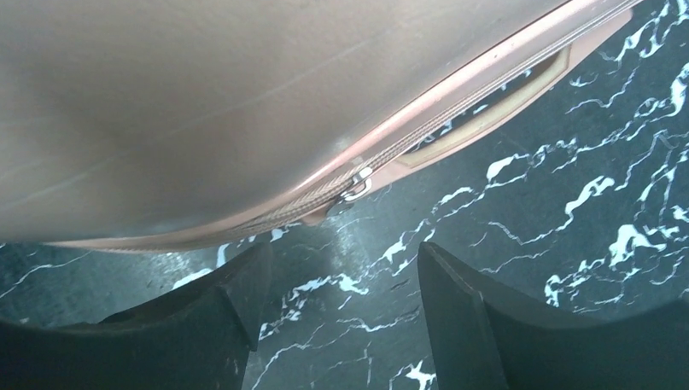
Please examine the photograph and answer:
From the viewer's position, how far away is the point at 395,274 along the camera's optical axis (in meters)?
0.252

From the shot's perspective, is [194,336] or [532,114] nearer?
[194,336]

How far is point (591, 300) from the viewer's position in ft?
0.933

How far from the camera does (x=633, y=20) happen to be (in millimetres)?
306

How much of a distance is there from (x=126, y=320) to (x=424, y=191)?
0.213 metres

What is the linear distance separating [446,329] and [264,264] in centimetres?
6.9

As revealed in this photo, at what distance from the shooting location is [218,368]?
0.089m

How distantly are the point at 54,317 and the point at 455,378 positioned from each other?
224 millimetres

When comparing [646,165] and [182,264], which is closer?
[182,264]

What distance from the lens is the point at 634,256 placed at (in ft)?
0.968

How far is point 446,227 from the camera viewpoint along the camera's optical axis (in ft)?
0.858

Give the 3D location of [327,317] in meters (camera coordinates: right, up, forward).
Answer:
(-0.011, -0.080, 0.240)

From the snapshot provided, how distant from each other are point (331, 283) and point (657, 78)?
12.71 inches

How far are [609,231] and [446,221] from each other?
0.144 meters

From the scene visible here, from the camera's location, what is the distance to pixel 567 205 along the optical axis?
284 millimetres

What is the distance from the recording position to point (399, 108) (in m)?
0.133

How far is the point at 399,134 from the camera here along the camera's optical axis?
0.451 ft

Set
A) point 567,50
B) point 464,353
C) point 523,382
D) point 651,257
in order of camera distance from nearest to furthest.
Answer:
point 523,382 → point 464,353 → point 567,50 → point 651,257

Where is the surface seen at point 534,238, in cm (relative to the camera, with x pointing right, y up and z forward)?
(14.3, -3.3, 27.6)

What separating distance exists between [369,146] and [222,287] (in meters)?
0.071

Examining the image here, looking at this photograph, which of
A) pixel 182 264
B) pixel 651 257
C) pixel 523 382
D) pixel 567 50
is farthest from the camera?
pixel 651 257

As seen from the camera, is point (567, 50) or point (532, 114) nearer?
point (567, 50)

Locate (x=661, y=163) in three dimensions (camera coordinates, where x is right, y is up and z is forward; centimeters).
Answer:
(26.7, 2.7, 30.6)
